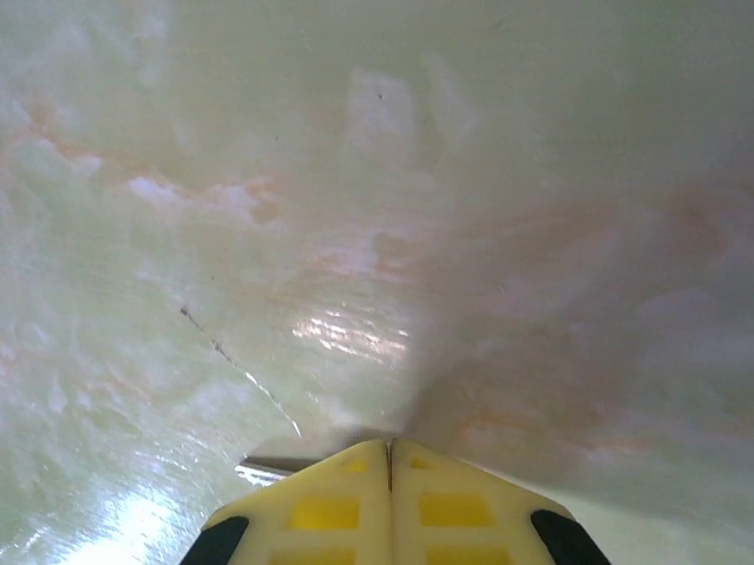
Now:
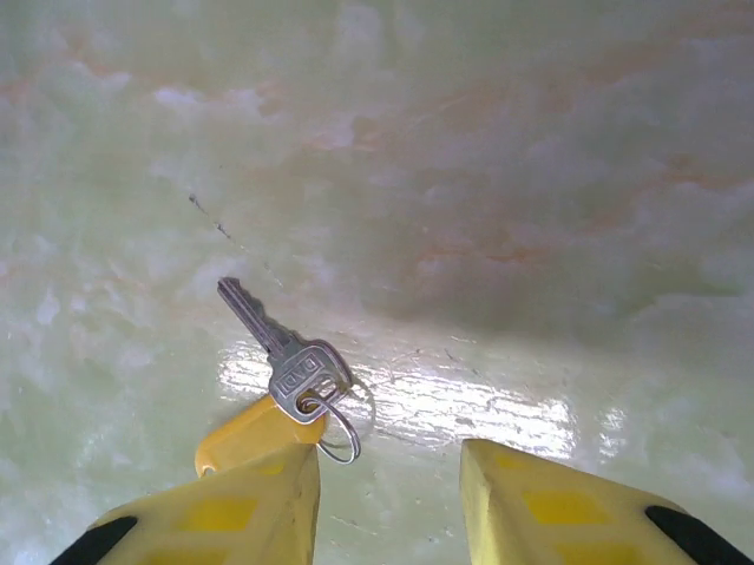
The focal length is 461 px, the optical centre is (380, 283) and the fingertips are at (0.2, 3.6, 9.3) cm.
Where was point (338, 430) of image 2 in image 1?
out of view
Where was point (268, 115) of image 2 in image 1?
[263, 220]
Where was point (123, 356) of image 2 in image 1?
[133, 458]
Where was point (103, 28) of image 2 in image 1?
[65, 100]
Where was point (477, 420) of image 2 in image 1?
out of view
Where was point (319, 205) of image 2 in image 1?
[333, 341]
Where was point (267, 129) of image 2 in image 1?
[263, 238]
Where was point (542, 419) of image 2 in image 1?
out of view
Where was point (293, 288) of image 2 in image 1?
[307, 428]
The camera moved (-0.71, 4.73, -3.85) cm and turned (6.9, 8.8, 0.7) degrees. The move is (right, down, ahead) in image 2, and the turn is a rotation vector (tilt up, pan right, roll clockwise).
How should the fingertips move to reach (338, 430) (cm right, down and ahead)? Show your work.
Same point in image 1: out of view, so can't triangulate
Estimated depth: about 14.9 cm
Right of the camera = (x - centre x) * depth / focal length = (338 - 380) * 14.9 / 461 = -1.4 cm
Down from the camera = (y - centre y) * depth / focal length = (430 - 283) * 14.9 / 461 = 4.8 cm
From the fingertips = (right, down, depth) - fingertips = (-1.4, 4.8, 14.9) - (0.2, 3.6, 9.3) = (-1.6, 1.2, 5.6) cm
Between the fingers? no
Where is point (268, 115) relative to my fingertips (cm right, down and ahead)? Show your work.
Same point in image 1: (263, 220)
Lens distortion: small
With the camera's turn undone = (263, 220) rotated by (-6.9, -8.8, -0.7) degrees = (185, 276)
Shift in y = 276 - 115 = 161 px
Pixels from centre = 276 - 283 = -7 px
Depth = (focal length * move down - pixels from centre * move ahead) / shift = (461 * 4.73 - (-7) * (-3.85)) / 161 = (2180.53 - 26.95) / 161 = 2153.58 / 161 = 13.4 cm
Right of the camera = (x - centre x) * depth / focal length = (268 - 380) * 13.4 / 461 = -3.3 cm
Down from the camera = (y - centre y) * depth / focal length = (115 - 283) * 13.4 / 461 = -4.9 cm
From the fingertips = (right, down, depth) - fingertips = (-3.3, -4.9, 13.4) - (0.2, 3.6, 9.3) = (-3.5, -8.5, 4.1) cm
Between the fingers? no
